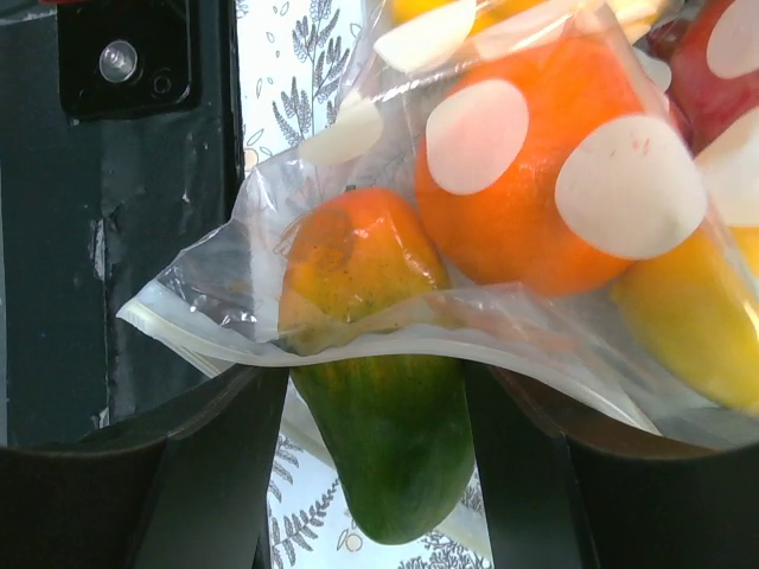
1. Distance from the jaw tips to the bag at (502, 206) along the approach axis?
0.6 centimetres.
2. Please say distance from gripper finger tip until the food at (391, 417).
2.7 centimetres.
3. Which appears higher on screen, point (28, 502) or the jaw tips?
The jaw tips.
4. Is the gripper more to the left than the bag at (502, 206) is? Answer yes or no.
Yes.
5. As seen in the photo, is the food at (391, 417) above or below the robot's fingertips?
Below.
